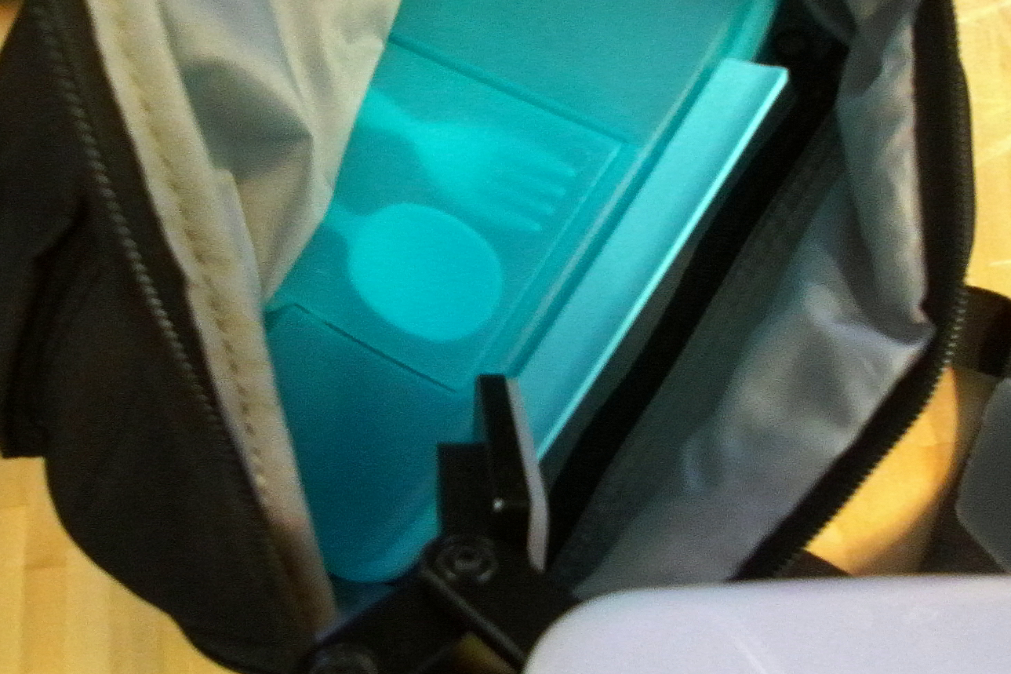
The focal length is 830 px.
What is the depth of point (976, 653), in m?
0.074
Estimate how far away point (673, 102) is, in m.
0.218
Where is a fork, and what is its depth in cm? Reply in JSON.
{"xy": [483, 179], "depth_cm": 23.1}
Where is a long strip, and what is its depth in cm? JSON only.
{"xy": [657, 256], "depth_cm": 20.8}
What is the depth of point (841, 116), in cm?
20.2
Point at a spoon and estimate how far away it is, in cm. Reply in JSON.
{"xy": [425, 275], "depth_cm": 23.1}
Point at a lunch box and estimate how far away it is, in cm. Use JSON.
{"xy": [349, 413], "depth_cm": 23.0}
